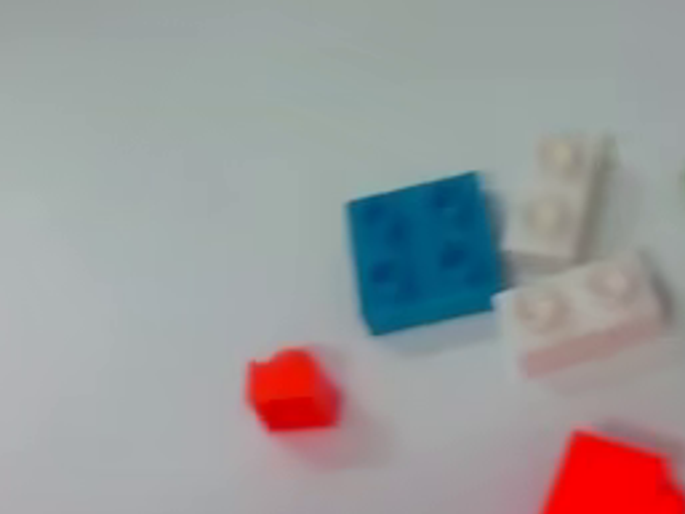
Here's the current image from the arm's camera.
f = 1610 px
Taking depth into account, the spot at (281, 25) and the blue plate @ (422, 251) are four inches apart.
The camera depth at the spot at (73, 57) is seventeen inches.
From the lens, the blue plate @ (422, 251) is about fourteen inches away.
As the crow flies, the spot at (363, 94) to the spot at (337, 403) is three inches.
The distance from the camera to the spot at (281, 25) is sixteen inches.
The spot at (363, 94) appears at a camera distance of fifteen inches.
From the viewpoint of this photo, the spot at (299, 339) is fourteen inches away.
